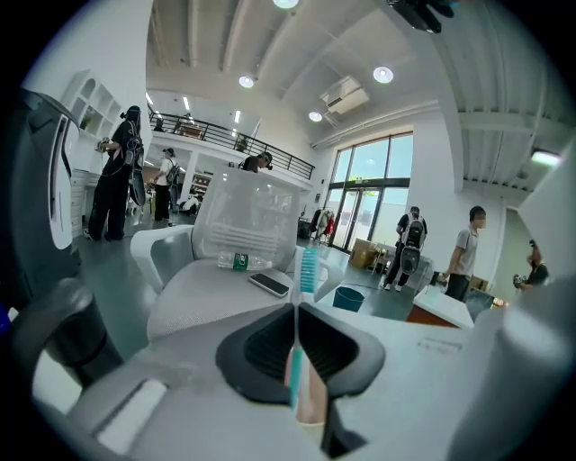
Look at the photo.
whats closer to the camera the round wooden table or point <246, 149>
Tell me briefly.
I don't see the round wooden table anywhere in the frame.
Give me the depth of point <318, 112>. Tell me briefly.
The camera is 389 centimeters from point <318, 112>.
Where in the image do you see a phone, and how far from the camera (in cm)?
<270, 284>, 46 centimeters
